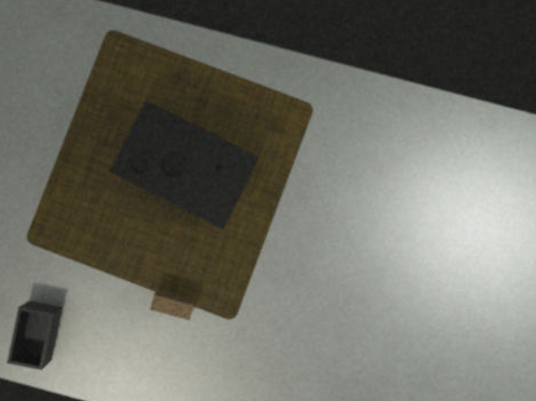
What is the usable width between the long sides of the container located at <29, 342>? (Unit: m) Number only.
0.04
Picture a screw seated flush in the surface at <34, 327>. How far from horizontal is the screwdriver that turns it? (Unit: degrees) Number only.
90
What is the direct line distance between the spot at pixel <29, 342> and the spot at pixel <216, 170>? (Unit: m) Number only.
0.35
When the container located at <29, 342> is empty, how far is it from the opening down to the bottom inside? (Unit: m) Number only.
0.04
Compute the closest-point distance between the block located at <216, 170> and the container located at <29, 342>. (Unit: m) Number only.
0.19
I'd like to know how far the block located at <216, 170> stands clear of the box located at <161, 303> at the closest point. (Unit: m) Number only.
0.11
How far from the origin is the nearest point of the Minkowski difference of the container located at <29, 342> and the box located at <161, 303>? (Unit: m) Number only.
0.12
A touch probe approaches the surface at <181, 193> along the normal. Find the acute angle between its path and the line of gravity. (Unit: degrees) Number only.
0
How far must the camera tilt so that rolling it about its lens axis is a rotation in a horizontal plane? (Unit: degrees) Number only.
4
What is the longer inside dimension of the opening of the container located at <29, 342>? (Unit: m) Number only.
0.06
